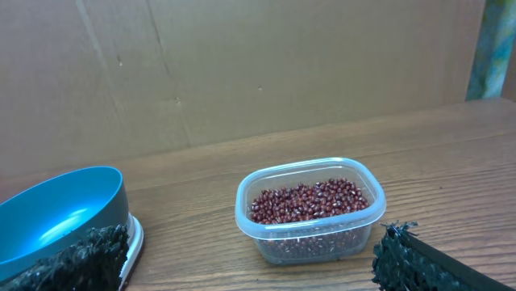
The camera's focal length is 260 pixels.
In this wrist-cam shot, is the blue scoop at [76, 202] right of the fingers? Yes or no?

no

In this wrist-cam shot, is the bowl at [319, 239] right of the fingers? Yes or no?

yes

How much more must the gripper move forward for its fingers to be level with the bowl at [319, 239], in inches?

5.1

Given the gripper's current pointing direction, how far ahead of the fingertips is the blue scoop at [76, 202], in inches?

9.4

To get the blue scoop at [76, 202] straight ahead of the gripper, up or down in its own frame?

down

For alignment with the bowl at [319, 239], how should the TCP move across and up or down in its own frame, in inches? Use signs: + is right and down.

[2.5, 4.9]

